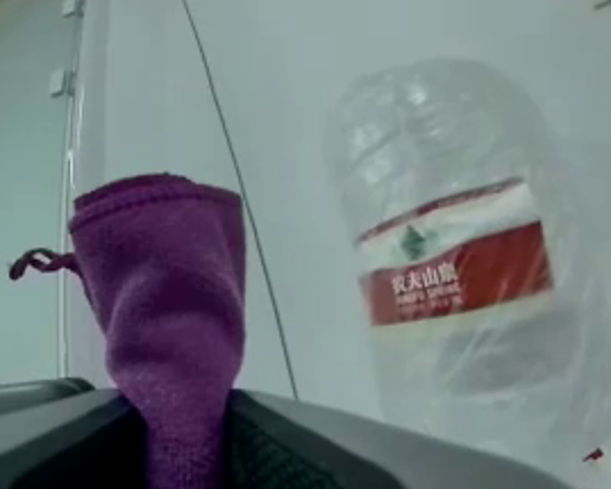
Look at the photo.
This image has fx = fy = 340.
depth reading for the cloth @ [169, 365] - 0.074 m
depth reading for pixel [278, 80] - 0.725 m
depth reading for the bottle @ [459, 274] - 0.308 m
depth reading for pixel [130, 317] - 0.074 m
